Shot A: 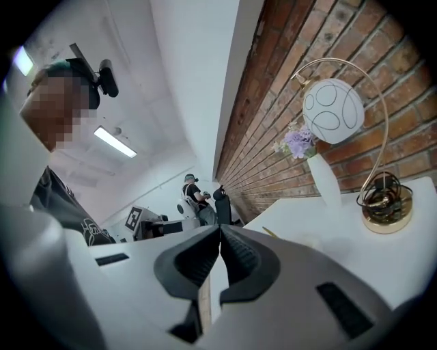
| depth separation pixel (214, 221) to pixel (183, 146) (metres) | 1.585 |
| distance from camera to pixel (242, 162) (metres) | 1.011 |
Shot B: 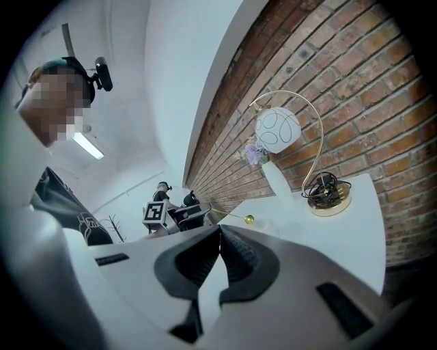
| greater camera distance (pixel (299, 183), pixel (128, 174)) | pixel (128, 174) |
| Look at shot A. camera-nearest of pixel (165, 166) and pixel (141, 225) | pixel (141, 225) |
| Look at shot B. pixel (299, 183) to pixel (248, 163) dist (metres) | 0.318 |
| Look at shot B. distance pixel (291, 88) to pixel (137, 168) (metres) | 3.574 |
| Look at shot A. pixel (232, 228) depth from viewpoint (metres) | 0.095 |
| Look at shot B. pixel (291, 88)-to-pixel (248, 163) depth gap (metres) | 0.375 |
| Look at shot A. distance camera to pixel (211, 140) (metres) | 1.020 |
